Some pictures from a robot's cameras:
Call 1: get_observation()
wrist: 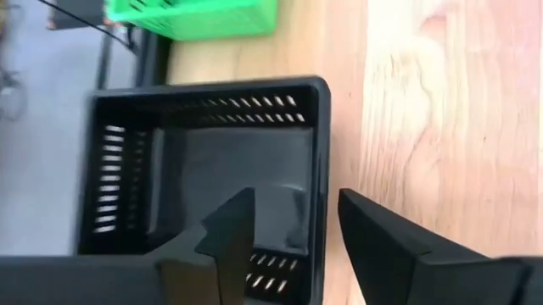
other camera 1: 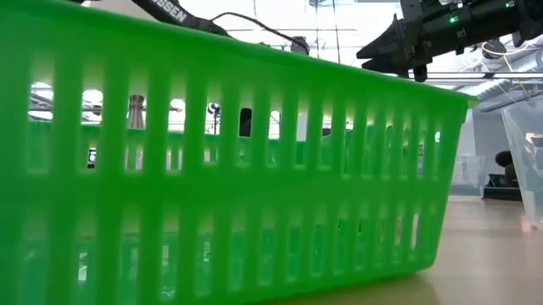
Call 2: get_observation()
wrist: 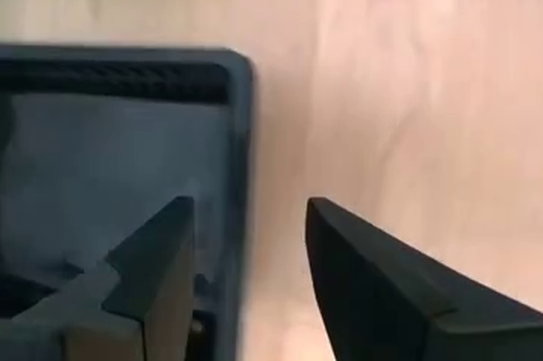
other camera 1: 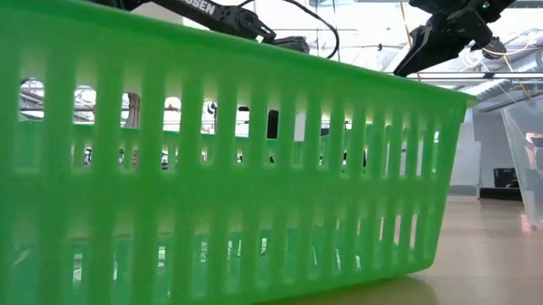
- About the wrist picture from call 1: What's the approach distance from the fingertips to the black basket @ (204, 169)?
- 85 mm
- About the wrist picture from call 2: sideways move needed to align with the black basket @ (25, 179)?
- left by 88 mm
